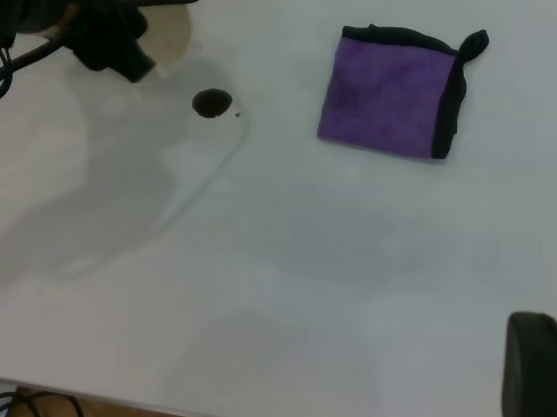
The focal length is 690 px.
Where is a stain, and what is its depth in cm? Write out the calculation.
Position in the image: (210, 102)
Edges: (192, 103), (231, 103)
Apparent span = 231 - 192 = 39 px
True span: about 3.4 cm
Depth = focal length * true span / apparent span = 690 * 3.4 / 39 = 60.2 cm
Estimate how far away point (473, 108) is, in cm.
58.2
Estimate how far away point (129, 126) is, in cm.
58.9
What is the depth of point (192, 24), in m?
0.648
